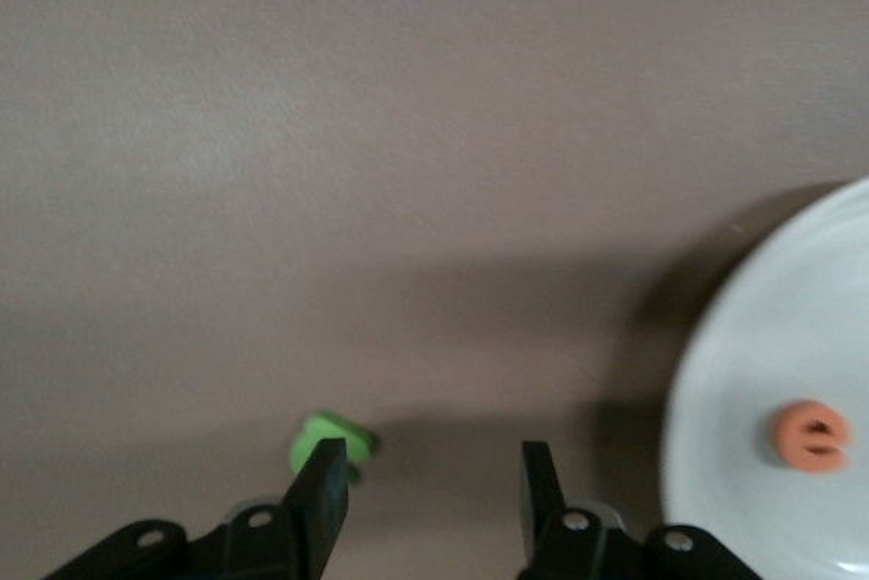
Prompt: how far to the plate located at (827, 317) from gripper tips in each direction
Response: Right 14.0 cm; up 3.6 cm; forward 4.4 cm.

